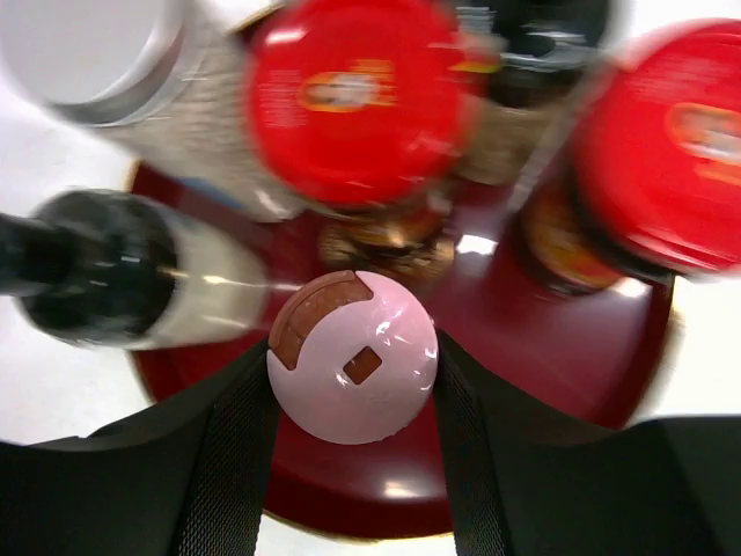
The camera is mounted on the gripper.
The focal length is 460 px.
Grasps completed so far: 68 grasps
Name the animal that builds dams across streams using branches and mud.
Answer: The beaver
How wide is the object @ (351,355) from the gripper's point of view? Reply in plain English.
Answer: The physical width of the object @ (351,355) comes out to 46 millimeters.
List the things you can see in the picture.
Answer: Red-lidded jars, bottles, a dark red tray, a pink and brown round object, black gripper fingers
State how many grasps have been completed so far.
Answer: 68 grasps have been completed so far.
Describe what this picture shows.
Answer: Two black gripper fingers hold a round pink and brown object above a dark red round tray with jars and bottles on it.
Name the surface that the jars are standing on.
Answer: A dark red round tray
What is the distance between the camera and the object @ (351,355)? Reply in plain English.
Answer: Seen from the camera, the object @ (351,355) lies at a depth of 117 millimeters.
